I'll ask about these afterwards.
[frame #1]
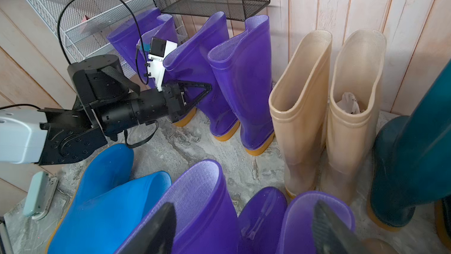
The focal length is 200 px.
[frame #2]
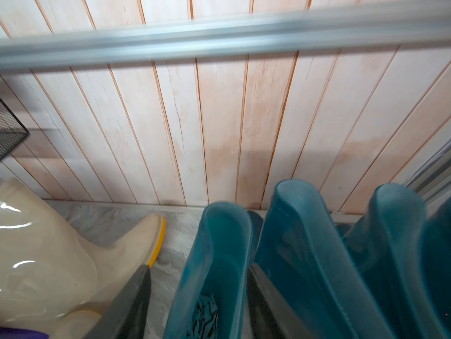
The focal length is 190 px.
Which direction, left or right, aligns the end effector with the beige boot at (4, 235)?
left
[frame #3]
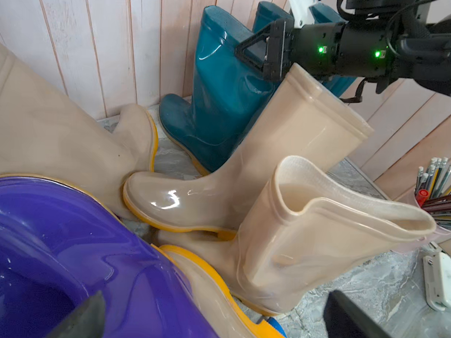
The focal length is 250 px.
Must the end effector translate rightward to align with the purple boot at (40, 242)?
no
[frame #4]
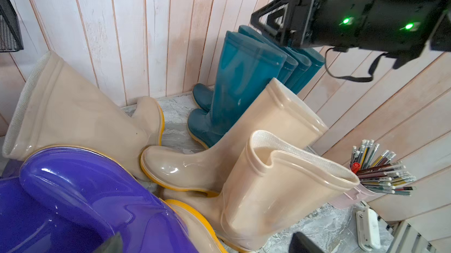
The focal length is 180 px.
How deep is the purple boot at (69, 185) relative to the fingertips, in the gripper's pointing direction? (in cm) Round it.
about 10 centimeters
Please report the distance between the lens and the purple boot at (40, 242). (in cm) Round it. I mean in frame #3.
about 21 centimeters
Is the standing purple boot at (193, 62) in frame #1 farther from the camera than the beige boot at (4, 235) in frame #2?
yes
